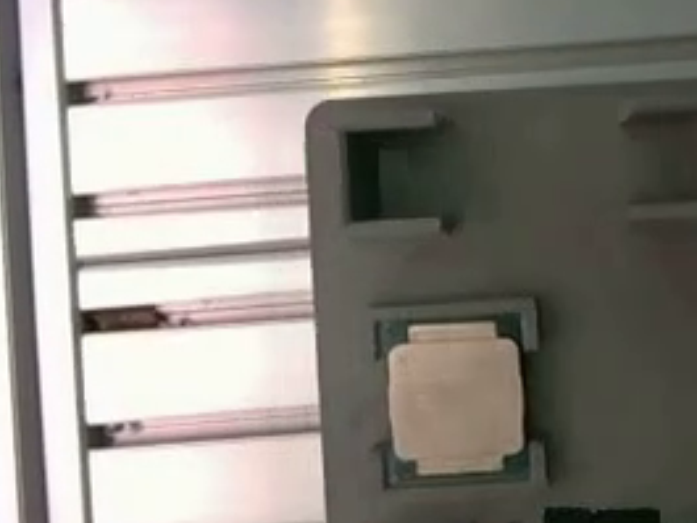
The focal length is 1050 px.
**Compute the depth of the tray located at (587, 219) in camera coordinates. A rough figure will do. Reply in plain English.**
About 14 inches.

**Please tell me the depth of the cpu located at (458, 395) as seen from the camera. A rough figure will do. Reply in plain English.**
About 14 inches from the camera.

**Depth reading at the point at (253, 232)? A rough figure will do. Reply in plain English.**
Roughly 15 inches.

**For this image, determine the depth of the point at (345, 398). A rough figure will do. Reply in plain English.**
Maybe 14 inches.

**Does the point at (556, 474) fall at a range of less than 8 inches from the camera? Answer yes or no.**
no

**How far back from the lens is the point at (582, 377)? A rough figure will do. Reply in plain English.**
Looks like 14 inches.

